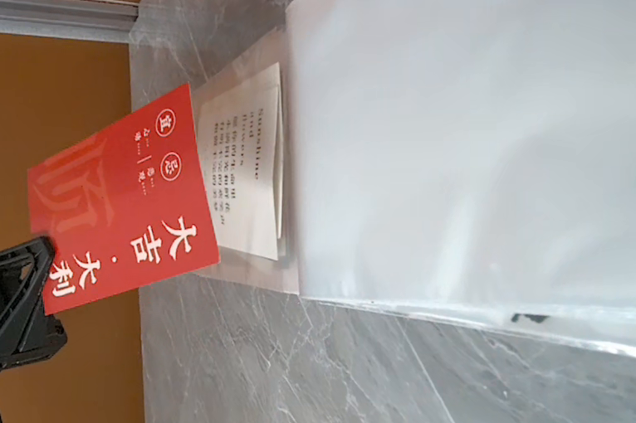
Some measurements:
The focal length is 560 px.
Prompt: 6.1 centimeters wide hole, the red card at (121,213) pass or not
Response: no

Prompt: If you stretched a string from the red card at (121,213) straight to the white card at (237,119), how long would it be? Use cm.
Response: 10.1 centimeters

